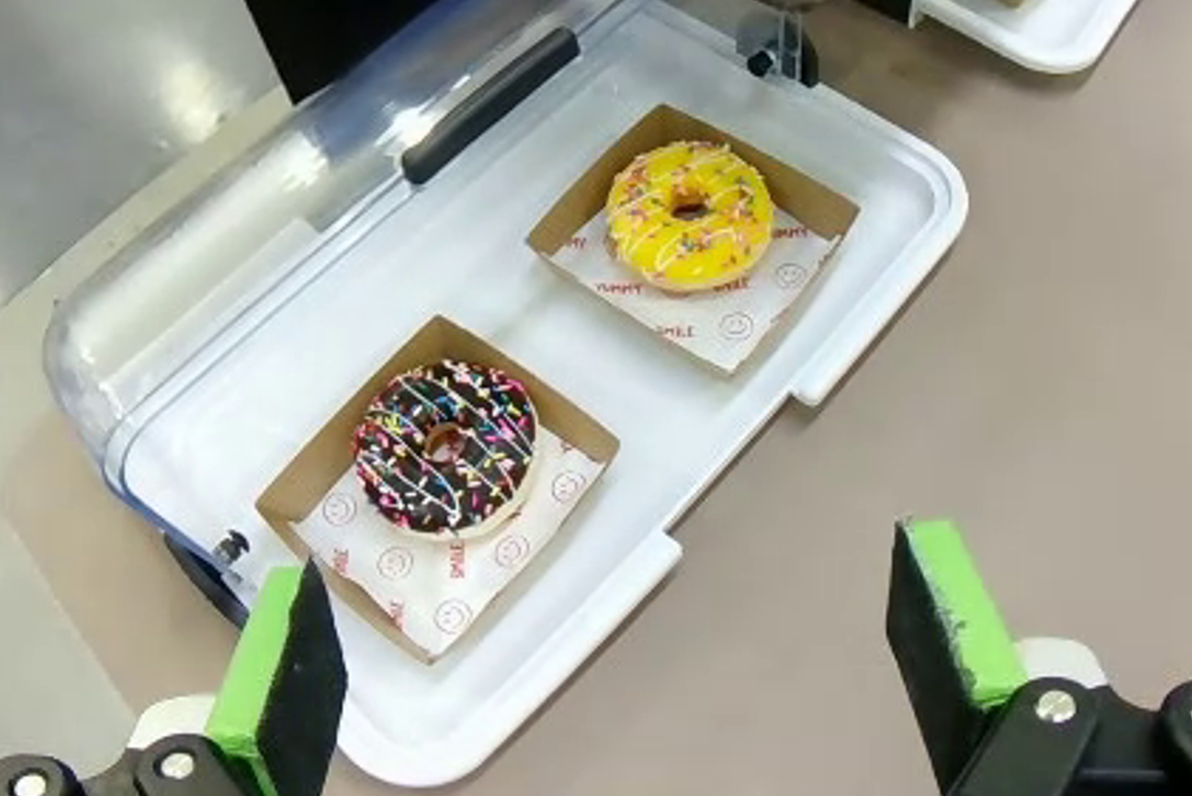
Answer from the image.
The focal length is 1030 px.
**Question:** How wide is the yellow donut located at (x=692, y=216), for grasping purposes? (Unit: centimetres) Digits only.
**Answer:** 9

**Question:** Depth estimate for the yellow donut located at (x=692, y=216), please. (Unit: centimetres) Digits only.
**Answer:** 58

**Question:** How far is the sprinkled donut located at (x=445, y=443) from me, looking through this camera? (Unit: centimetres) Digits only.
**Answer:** 50

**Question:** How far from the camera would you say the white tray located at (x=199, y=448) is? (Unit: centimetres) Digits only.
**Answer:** 55

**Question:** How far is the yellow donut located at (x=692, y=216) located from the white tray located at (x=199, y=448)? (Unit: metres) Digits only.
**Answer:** 0.31

